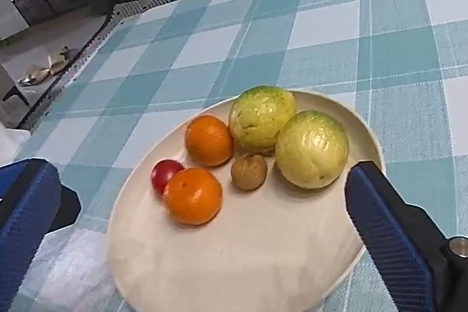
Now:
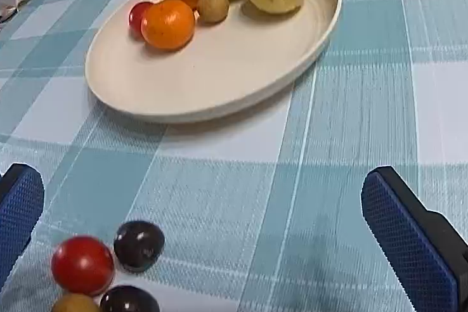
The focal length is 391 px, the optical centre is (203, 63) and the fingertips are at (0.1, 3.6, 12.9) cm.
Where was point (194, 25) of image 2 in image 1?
[221, 197]
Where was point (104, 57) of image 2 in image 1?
[128, 223]
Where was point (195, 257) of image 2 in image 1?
out of view
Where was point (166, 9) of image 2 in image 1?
[190, 184]
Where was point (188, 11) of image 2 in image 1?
[213, 185]
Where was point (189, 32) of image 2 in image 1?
[216, 205]
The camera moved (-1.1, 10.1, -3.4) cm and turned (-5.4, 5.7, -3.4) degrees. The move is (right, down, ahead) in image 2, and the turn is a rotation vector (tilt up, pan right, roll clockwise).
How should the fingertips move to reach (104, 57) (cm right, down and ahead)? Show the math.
In image 1: (128, 223)
Lens distortion: too large to triangulate
Depth ~ 31.0 cm
Right of the camera ~ -8.0 cm
Down from the camera ~ -0.5 cm
From the fingertips = (right, down, depth) - fingertips = (-8.0, -0.5, 31.0) - (0.1, 3.6, 12.9) = (-8.1, -4.1, 18.1) cm
Between the fingers? no
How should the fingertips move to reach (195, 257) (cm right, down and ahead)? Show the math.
In image 1: out of view, so can't triangulate
Depth ~ 18.2 cm
Right of the camera ~ -0.4 cm
Down from the camera ~ 9.9 cm
From the fingertips = (right, down, depth) - fingertips = (-0.4, 9.9, 18.2) - (0.1, 3.6, 12.9) = (-0.5, 6.3, 5.3) cm
Between the fingers? no
